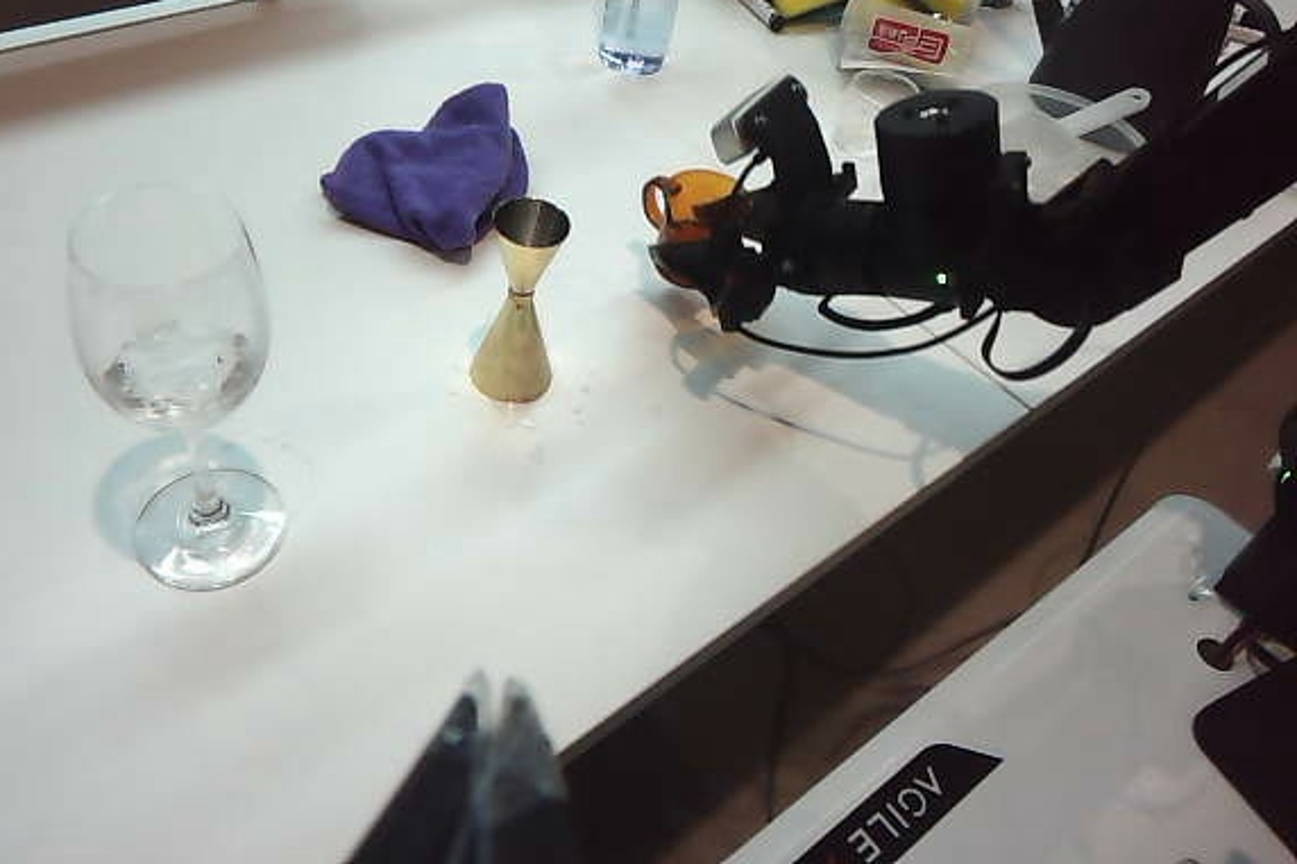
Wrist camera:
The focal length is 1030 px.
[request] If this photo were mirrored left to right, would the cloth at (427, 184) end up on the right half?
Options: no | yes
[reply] yes
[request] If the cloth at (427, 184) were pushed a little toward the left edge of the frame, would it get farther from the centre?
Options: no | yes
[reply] yes
